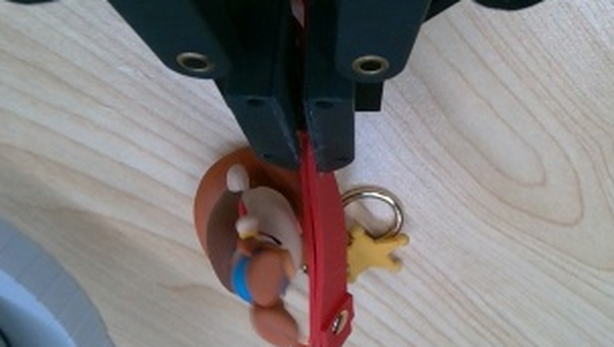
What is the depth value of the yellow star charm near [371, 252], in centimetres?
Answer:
The yellow star charm near [371, 252] sits about 15.1 cm away.
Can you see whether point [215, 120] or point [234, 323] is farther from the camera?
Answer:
That would be point [234, 323].
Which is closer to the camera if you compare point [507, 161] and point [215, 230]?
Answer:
Point [215, 230], I think.
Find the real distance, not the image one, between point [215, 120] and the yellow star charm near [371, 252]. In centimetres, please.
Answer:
Approximately 6.8 cm.
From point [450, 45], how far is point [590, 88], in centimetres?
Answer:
My estimate is 4.1 cm.
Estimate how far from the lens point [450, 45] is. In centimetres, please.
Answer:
The depth is 11.0 cm.
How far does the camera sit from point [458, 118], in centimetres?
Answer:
It's about 12.1 cm away.
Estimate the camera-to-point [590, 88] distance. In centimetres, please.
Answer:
The depth is 11.2 cm.
